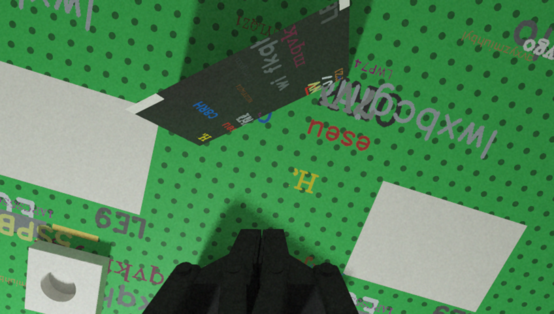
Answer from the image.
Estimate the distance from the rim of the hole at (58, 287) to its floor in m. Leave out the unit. 0.01
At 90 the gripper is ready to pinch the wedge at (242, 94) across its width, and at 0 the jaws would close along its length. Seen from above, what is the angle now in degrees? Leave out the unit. 24
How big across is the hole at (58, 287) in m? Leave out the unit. 0.04
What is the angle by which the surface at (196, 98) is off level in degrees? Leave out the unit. 61
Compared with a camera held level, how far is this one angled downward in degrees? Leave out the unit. 75
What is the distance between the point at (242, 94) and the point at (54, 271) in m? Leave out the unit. 0.26
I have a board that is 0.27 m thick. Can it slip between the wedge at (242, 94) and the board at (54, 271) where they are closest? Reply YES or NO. NO
